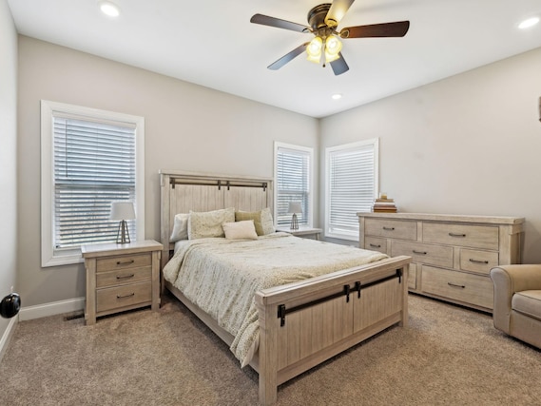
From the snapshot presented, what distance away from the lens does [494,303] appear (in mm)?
2471

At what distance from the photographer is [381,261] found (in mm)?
2441

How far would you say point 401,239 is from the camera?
3556 mm

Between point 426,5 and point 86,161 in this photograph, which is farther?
point 86,161

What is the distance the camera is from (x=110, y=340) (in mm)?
2283

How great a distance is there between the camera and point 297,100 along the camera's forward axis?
439 centimetres

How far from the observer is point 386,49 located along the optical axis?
2.94 meters

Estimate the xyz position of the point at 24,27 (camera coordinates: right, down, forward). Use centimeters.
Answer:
(-239, -171, 252)

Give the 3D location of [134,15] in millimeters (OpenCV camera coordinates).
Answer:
(-1240, -1706, 2381)

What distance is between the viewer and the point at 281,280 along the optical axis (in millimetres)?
1819

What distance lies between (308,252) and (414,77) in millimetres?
2810

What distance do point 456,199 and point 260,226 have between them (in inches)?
104

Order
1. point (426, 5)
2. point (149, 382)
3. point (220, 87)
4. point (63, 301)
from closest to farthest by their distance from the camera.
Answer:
point (149, 382) → point (426, 5) → point (63, 301) → point (220, 87)

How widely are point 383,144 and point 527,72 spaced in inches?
68.3

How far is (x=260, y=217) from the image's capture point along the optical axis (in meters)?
3.82

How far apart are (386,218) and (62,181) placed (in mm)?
4030

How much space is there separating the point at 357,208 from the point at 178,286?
3.27m

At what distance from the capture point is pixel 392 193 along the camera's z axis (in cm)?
421

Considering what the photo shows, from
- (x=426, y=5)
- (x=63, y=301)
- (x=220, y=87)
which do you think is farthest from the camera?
(x=220, y=87)

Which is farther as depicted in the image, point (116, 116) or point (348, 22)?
point (116, 116)

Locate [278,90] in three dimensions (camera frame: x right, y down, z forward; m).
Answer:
(0.11, -1.71, 4.03)

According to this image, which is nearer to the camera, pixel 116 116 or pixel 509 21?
pixel 509 21

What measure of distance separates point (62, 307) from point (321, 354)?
2780mm
